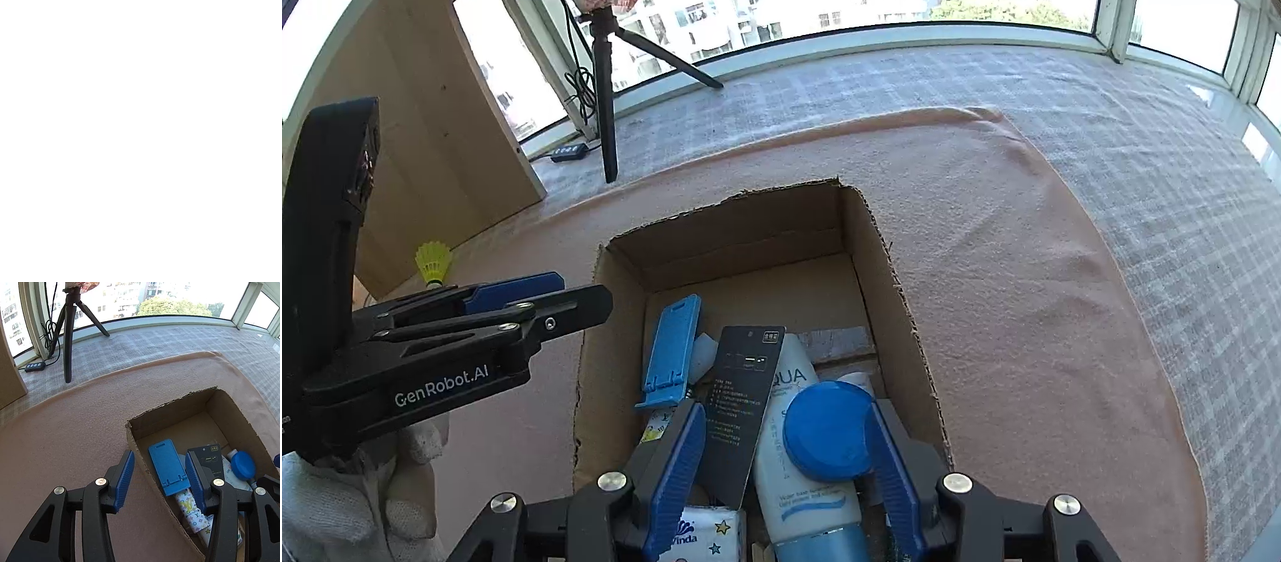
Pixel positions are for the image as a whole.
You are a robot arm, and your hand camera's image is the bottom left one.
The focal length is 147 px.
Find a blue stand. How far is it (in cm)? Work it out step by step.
Location: (168, 470)
Opposite edges: (156, 472), (180, 462)
Apparent size = √((180 - 156)² + (472 - 462)²) = 26 px
Physical size ≈ 3.7 cm
Depth = focal length · physical size / apparent size = 147 · 3.7 / 26 = 20.9 cm
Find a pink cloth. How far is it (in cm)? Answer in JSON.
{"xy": [64, 431], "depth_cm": 21.8}
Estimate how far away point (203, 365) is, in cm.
37.6
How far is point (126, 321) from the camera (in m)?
0.417
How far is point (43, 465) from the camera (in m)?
0.178
